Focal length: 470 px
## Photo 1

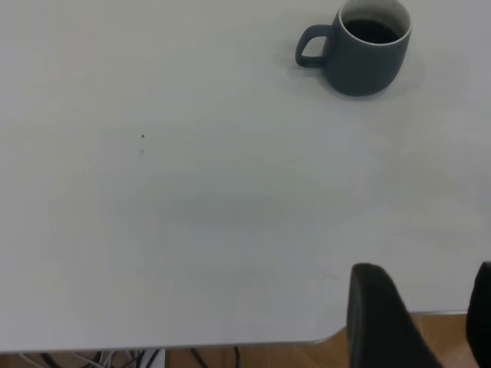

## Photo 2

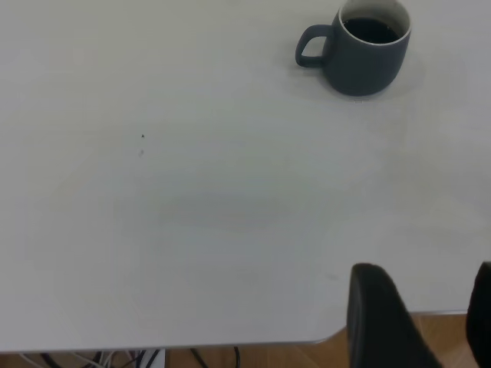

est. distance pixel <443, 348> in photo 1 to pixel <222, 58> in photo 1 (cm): 127.0
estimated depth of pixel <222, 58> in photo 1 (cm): 61.7
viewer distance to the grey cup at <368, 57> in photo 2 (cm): 53.0
